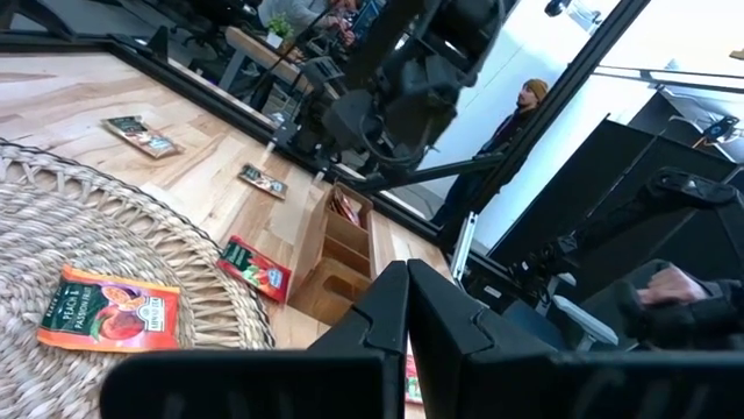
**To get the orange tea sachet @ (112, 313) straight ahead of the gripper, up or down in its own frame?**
Move the gripper down.

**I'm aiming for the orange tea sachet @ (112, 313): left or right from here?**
Looks like left.

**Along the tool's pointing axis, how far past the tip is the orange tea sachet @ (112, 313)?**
That'd be 10.8 cm.

